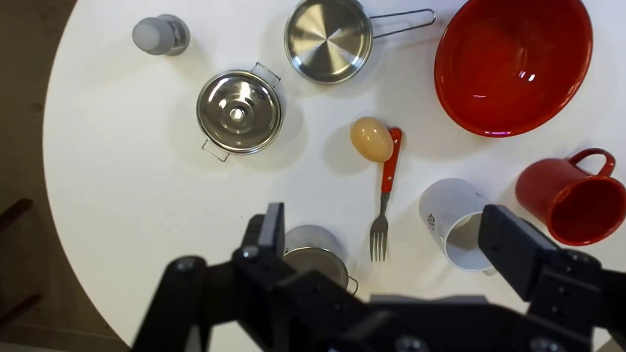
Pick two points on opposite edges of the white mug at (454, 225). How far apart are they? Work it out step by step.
True size ≈ 11.8 cm
Endpoints: (452, 177), (457, 267)
Apparent size = √((457 - 452)² + (267 - 177)²) = 90 px
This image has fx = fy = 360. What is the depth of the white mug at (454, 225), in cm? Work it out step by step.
Depth = focal length × true size / apparent size = 360 × 11.8 / 90 = 47.2 cm
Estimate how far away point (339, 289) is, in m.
0.09
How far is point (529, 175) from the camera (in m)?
0.47
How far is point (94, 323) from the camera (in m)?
1.55
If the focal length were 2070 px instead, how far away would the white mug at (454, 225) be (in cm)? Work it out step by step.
Depth = focal length × true size / apparent size = 2070 × 11.8 / 90 = 271.4 cm
